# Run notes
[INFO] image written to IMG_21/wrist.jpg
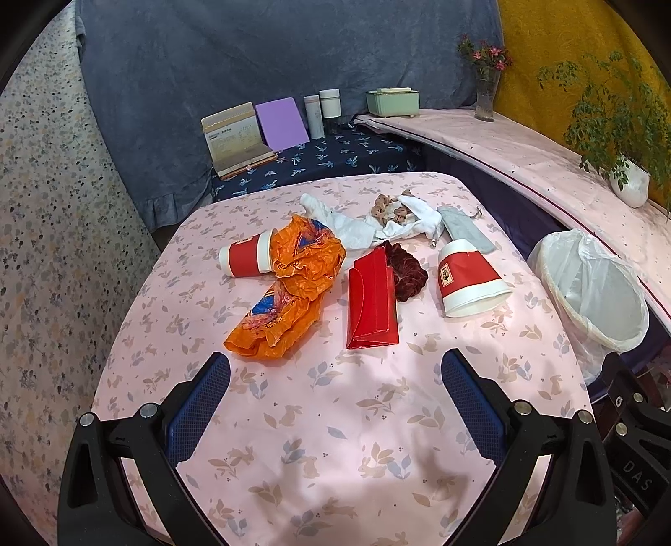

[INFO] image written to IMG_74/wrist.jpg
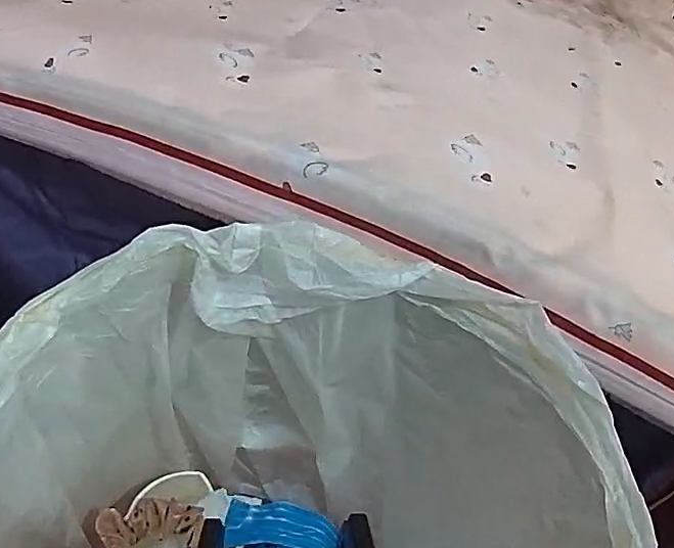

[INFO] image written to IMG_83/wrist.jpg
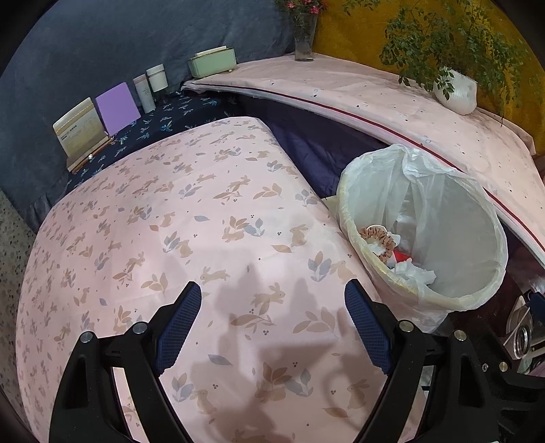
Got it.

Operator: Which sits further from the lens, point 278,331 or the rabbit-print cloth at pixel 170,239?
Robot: rabbit-print cloth at pixel 170,239
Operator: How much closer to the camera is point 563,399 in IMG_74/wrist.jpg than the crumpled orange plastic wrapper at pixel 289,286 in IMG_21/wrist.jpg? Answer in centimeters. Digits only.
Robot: 8.1
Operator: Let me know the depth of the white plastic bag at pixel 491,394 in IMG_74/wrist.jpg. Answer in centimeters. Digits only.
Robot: 26.3
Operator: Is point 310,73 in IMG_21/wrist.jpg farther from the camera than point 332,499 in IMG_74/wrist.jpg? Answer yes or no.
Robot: yes
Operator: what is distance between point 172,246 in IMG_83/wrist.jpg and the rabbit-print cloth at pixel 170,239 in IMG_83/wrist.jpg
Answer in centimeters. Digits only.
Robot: 1.2
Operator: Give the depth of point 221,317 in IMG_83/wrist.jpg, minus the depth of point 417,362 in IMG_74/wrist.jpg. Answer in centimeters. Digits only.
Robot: -11.5
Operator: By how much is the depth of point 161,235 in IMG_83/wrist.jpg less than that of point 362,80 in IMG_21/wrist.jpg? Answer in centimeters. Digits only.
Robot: 62.2
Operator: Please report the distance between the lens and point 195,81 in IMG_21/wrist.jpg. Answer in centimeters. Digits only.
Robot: 60.8
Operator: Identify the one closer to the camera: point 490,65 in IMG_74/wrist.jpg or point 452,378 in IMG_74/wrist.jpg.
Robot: point 452,378 in IMG_74/wrist.jpg
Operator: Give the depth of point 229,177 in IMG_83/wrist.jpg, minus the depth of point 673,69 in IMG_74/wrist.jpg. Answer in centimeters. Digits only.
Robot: -23.5
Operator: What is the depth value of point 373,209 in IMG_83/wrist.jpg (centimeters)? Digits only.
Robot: 34.3
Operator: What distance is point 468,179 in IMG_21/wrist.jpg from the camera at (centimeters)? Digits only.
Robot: 73.4
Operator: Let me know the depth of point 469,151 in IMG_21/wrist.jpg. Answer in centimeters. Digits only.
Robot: 55.3
